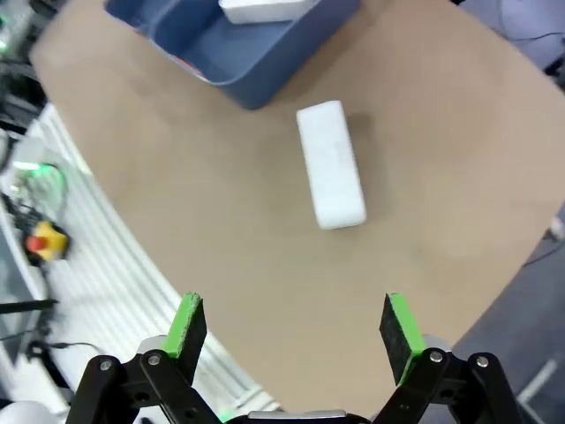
Based on this photo, what's the distance between the basket at (257, 66) and point (451, 339) (centimetres)? Leave out the unit.
38.9
Distance of point (451, 339) from the lens (centimetres)? Leave out the unit.
32.7
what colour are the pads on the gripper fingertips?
bright green
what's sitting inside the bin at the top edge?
a white block
I need to know if point (401, 242) is closer than 80 cm to the camera.
yes
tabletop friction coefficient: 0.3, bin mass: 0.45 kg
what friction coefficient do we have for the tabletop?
The tabletop friction coefficient is 0.3.
i need the depth for the basket at (257, 66)
I need it in centimetres. Leave out the unit.
32.8
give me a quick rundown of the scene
Wrist view looking down at a tan tabletop, with two gripper fingers open at the bottom of the frame. A rectangular block lies on the table and a divided bin sits at the top edge. Metal framing, cables and an emergency-stop style button are off to the left.
